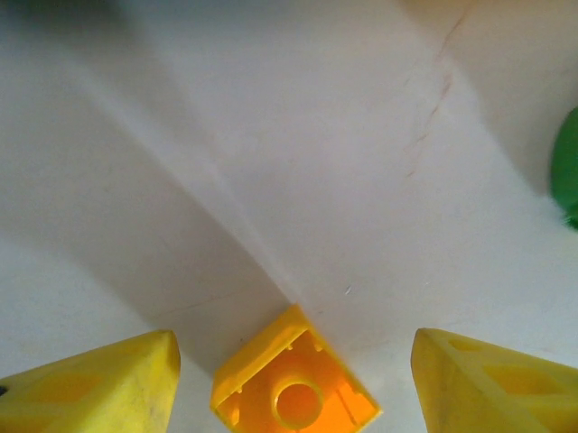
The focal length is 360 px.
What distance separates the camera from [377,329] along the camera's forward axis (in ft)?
0.374

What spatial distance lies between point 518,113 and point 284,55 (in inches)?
3.16

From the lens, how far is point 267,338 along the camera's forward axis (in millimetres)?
100

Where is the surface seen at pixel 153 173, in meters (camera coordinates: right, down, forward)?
(-0.040, -0.012, 0.103)

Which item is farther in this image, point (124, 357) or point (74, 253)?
point (74, 253)

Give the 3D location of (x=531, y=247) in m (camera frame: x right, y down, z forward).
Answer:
(0.083, 0.011, 0.120)

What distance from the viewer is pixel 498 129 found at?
11.7cm

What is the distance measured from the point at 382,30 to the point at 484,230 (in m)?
0.073

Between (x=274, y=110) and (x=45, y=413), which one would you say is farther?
(x=274, y=110)

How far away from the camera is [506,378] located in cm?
7.0

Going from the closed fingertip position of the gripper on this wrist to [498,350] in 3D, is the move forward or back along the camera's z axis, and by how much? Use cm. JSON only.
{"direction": "back", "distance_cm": 1.8}

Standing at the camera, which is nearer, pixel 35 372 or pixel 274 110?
pixel 35 372

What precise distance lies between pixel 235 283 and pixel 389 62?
84mm

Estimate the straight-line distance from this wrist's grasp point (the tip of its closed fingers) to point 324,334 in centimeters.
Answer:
2.1

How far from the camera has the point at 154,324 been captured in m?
0.105

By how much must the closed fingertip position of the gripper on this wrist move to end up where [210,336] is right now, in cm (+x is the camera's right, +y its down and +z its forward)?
(-2.5, 0.2, 1.3)

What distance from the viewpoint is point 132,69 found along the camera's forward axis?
0.101 m

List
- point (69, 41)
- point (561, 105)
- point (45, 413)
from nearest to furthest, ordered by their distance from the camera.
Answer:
point (45, 413) → point (69, 41) → point (561, 105)

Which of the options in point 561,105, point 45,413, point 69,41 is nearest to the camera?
point 45,413

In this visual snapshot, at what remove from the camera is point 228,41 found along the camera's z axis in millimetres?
104

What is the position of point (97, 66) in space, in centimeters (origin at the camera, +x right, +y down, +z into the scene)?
(-5.4, -4.2, 9.9)

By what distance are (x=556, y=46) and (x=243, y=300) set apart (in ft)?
0.439

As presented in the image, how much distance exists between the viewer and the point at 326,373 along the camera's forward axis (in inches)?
3.74

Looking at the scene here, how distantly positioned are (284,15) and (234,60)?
21 millimetres

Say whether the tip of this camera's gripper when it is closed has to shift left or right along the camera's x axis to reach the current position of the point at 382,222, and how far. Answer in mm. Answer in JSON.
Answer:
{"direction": "right", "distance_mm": 28}

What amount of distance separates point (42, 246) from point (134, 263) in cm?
2.5

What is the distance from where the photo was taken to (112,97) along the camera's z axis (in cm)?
10.0
